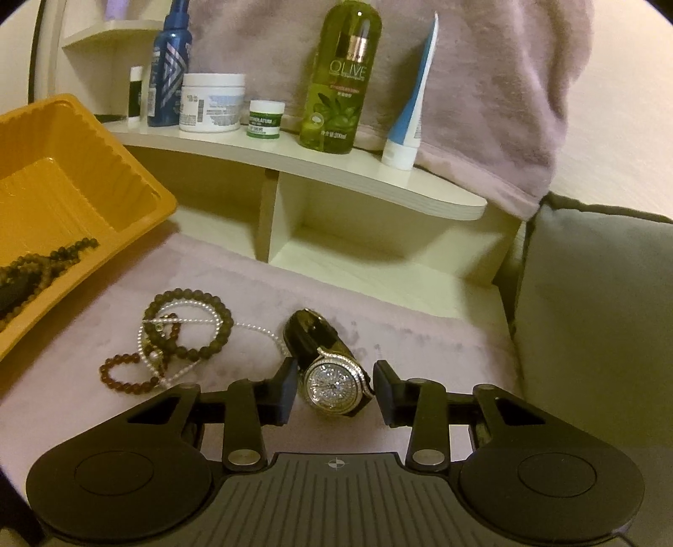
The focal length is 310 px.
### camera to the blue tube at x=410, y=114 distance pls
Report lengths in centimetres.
About 22.9 cm.

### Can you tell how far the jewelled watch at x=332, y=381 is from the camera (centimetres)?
About 13.3 cm.

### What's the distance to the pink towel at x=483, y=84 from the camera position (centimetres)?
About 22.0 cm.

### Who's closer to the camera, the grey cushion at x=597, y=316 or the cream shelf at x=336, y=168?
The grey cushion.

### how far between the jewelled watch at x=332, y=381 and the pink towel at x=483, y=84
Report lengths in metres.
About 0.275 m.

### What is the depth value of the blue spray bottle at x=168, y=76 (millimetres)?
About 240 mm.

